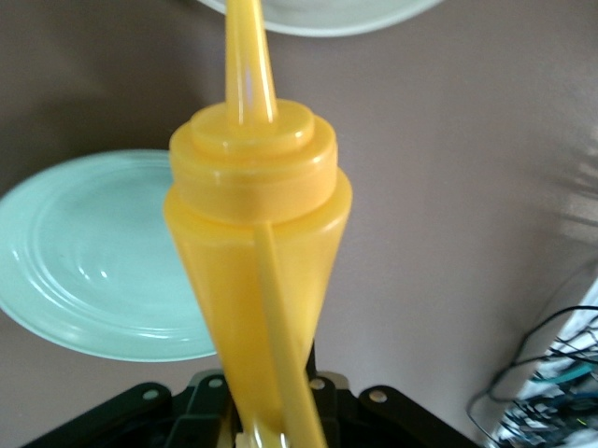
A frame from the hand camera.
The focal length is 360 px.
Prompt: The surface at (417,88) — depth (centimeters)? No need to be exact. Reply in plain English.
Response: From where the picture was taken, the surface at (417,88) is about 21 centimeters away.

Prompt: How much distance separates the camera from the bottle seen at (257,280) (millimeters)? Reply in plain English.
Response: The bottle seen at (257,280) is at a depth of 90 millimeters.

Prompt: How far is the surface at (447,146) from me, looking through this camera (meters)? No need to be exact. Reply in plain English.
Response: The estimated depth of the surface at (447,146) from the camera is 0.25 meters.

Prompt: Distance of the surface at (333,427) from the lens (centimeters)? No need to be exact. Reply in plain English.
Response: The range from the camera to the surface at (333,427) is 9 centimeters.

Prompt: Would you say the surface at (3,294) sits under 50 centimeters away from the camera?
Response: yes

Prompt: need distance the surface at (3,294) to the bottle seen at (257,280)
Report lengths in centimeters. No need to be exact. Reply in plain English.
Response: The real-world distance between the surface at (3,294) and the bottle seen at (257,280) is approximately 22 centimeters.

